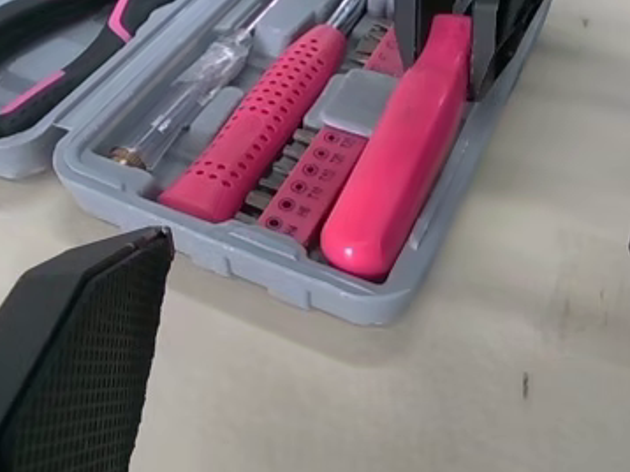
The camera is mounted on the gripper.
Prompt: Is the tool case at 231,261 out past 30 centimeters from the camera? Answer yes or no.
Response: No.

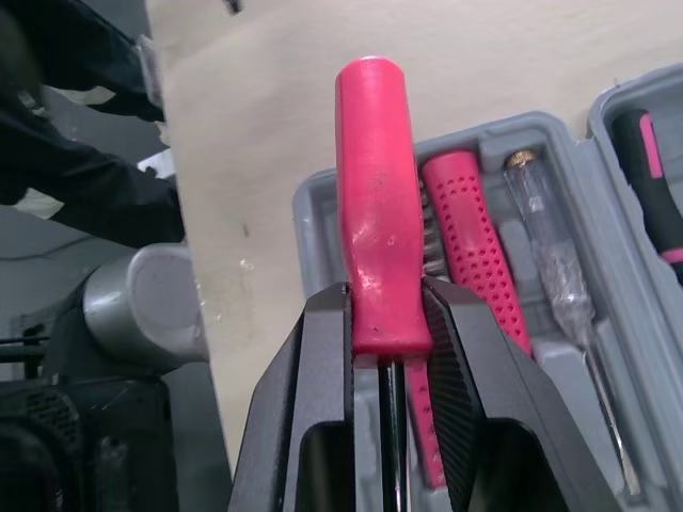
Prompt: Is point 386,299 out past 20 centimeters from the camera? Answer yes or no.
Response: No.

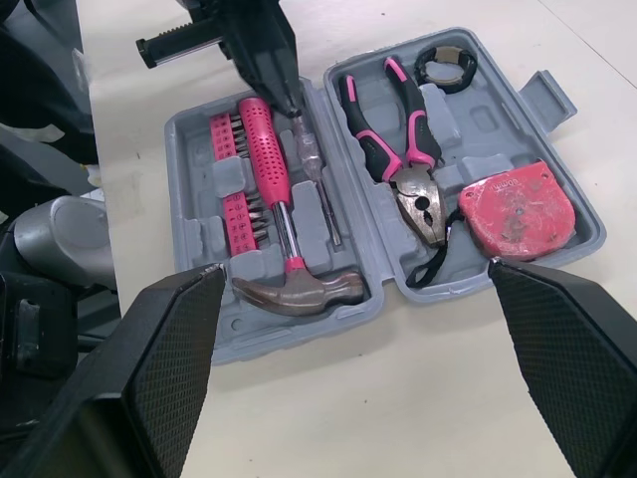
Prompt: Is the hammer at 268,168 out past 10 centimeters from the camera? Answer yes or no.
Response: Yes.

